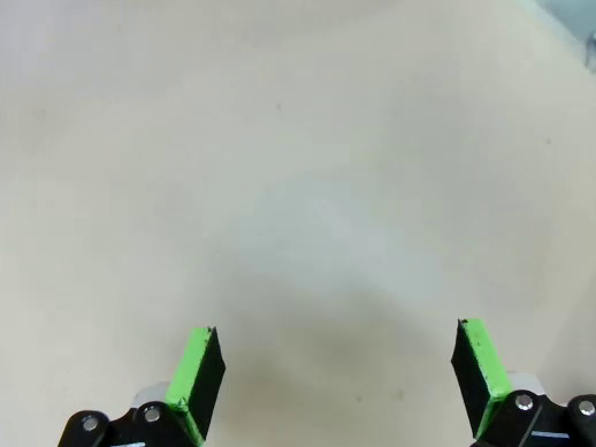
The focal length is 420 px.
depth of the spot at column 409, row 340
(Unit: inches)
Around 9.8 inches
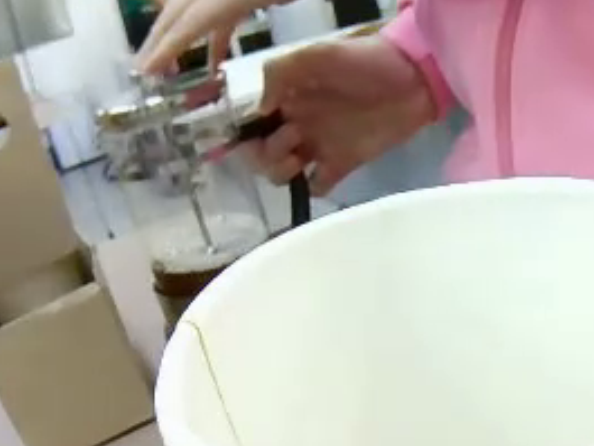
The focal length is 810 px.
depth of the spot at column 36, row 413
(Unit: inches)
Around 17.7 inches
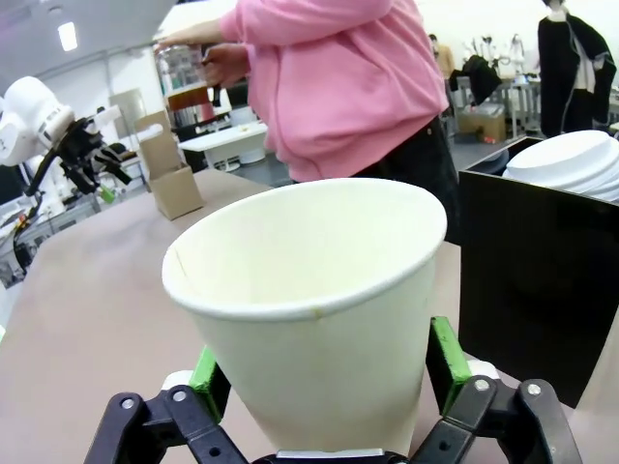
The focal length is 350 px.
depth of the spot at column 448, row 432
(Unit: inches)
Around 2.9 inches
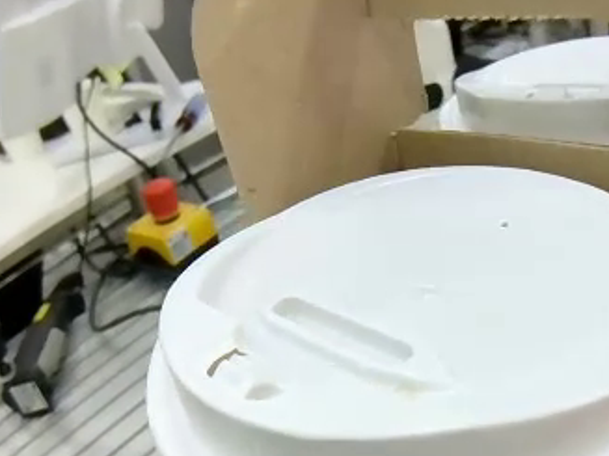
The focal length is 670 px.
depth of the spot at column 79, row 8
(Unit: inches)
Around 29.2 inches
